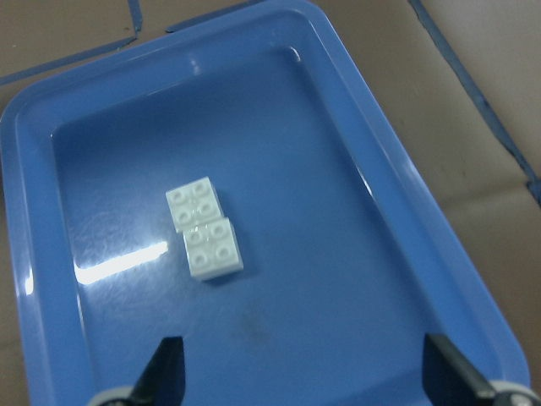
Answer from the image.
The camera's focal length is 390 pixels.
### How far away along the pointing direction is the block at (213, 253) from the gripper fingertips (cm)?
The approach depth from the fingertips to the block at (213, 253) is about 9.5 cm.

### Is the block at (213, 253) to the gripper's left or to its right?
With the gripper as reference, the block at (213, 253) sits to the left.

